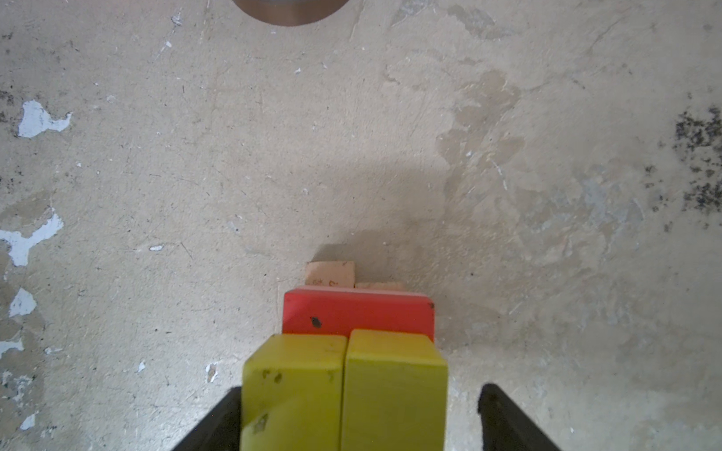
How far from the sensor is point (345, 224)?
164mm

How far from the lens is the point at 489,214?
0.537ft

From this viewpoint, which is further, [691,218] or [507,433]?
[691,218]

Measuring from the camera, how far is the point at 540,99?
17.1 cm

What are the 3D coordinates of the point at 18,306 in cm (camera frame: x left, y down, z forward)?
(18.8, 4.2, 16.2)

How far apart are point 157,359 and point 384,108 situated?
0.18 m

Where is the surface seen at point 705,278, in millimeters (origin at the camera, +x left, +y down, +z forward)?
(-185, 27, 158)

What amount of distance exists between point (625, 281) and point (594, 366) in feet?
0.15

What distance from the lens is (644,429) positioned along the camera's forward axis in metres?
0.15

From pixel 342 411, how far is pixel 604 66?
8.56 inches

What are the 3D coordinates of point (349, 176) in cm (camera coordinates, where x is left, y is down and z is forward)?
(0.7, -2.6, 16.7)

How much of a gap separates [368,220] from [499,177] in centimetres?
7.6

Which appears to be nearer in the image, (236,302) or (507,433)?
(507,433)

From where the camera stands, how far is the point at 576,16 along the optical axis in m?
0.18

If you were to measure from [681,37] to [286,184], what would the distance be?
24.1 centimetres

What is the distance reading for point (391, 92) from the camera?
173mm

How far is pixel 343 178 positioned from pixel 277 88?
0.06 metres

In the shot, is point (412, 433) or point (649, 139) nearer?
point (412, 433)

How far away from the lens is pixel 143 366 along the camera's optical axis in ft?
0.52

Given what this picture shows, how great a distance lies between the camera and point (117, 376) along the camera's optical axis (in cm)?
15.7

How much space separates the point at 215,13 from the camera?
180mm
